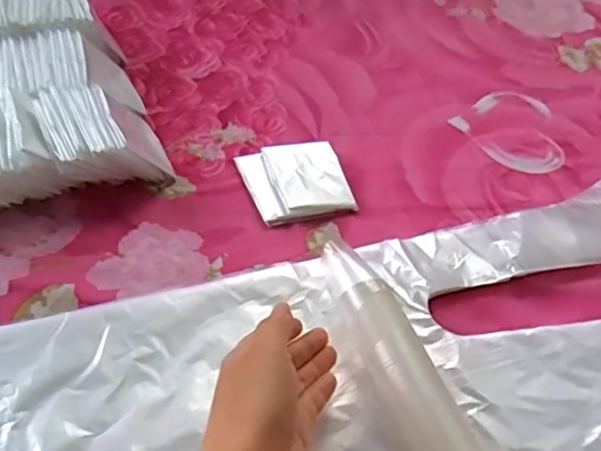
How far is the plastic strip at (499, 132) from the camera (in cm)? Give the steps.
Opposite edges: (479, 99), (561, 167)
Real size ~ 10.9 cm
Size in pixels = sqrt((561 - 479)**2 + (167 - 99)**2) = 107 px
Focal length ~ 590 px
Distance = focal length * real size / size in pixels = 590 * 10.9 / 107 = 60.1 cm
